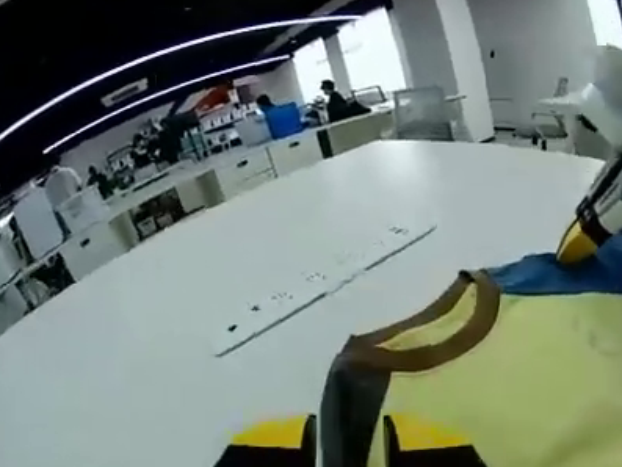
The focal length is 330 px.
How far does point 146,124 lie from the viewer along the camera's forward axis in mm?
5851

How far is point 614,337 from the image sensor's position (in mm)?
147

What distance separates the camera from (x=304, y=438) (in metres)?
0.09

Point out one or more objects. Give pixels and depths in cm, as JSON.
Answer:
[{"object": "white table", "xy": [143, 362], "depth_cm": 30.3}, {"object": "garment", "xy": [582, 427], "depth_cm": 11.0}, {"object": "ribbed-looking brown collar", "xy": [431, 347], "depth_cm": 21.1}]

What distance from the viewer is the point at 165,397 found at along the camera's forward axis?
24.6 cm

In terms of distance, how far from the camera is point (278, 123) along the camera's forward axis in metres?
2.42

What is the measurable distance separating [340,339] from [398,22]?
4.84 metres

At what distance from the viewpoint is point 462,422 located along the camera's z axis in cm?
14.9

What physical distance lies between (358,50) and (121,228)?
529.5 centimetres

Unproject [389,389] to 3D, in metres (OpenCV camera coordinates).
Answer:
(0.050, 0.100, 0.192)

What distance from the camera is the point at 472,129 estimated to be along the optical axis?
150.39 inches

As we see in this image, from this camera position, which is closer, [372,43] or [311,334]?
[311,334]

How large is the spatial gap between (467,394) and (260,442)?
140mm

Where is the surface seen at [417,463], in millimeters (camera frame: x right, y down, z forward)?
(28, 62, 71)

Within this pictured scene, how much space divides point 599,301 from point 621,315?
24mm

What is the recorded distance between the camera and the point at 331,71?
20.117ft

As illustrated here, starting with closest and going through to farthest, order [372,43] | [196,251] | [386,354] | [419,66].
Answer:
[386,354] < [196,251] < [419,66] < [372,43]

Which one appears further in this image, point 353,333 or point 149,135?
point 149,135
